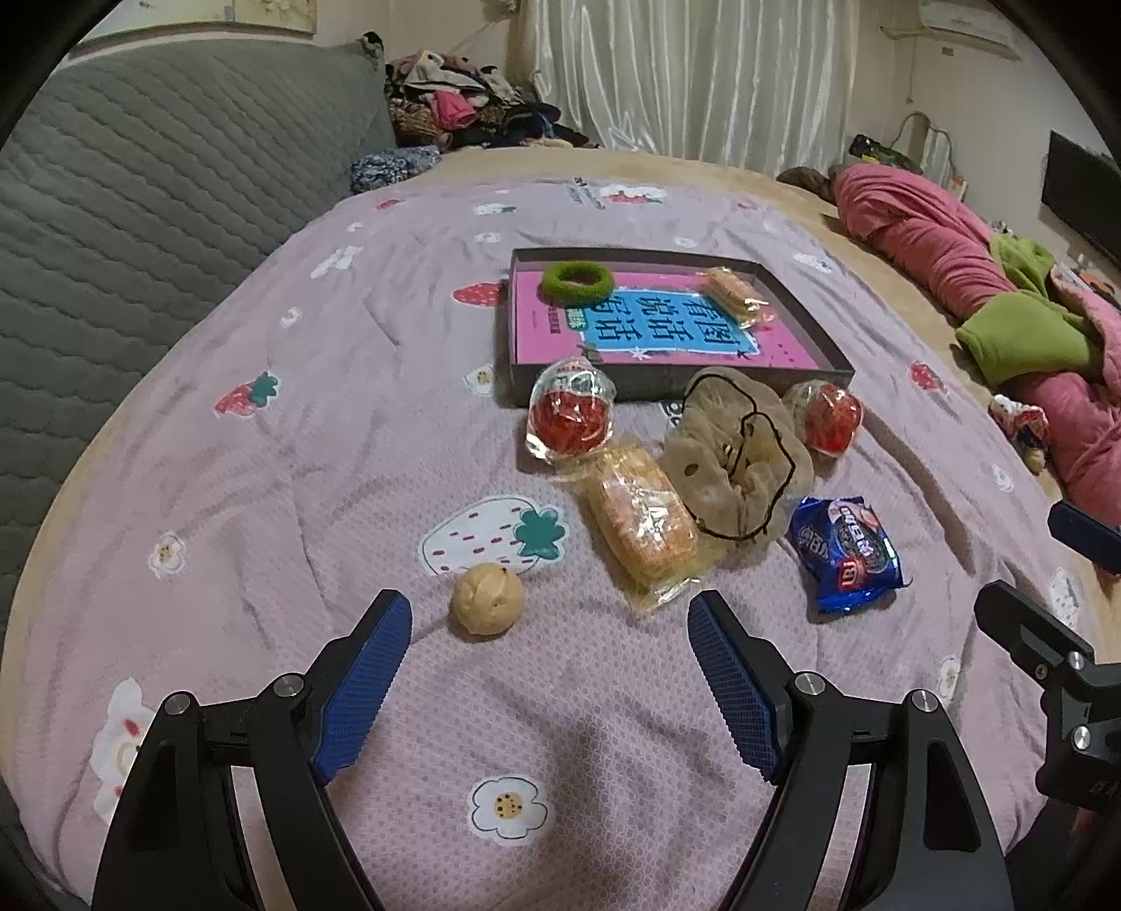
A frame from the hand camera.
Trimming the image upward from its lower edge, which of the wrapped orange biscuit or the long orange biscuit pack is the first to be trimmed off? the long orange biscuit pack
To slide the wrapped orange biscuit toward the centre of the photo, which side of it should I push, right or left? right
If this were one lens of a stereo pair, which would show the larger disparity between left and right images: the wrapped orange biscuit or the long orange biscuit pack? the long orange biscuit pack
